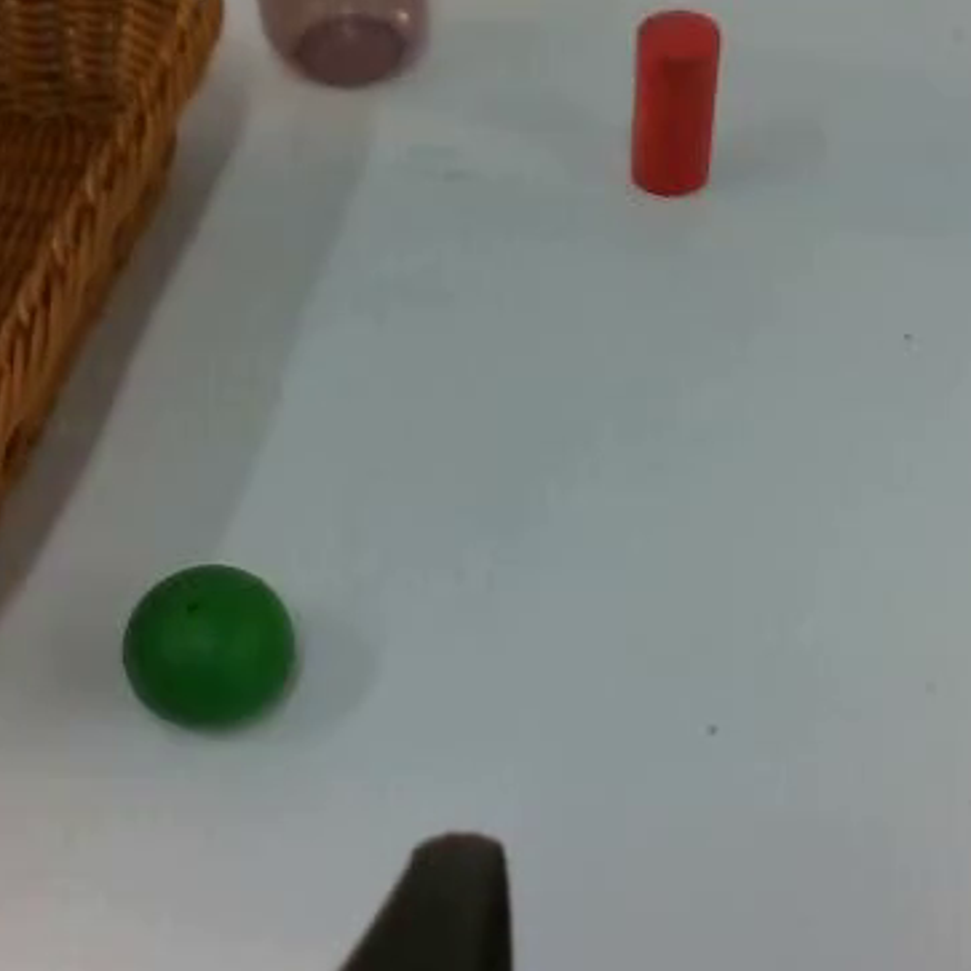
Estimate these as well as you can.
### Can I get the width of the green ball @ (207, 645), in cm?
around 4.4 centimetres

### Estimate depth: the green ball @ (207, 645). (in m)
around 0.419 metres

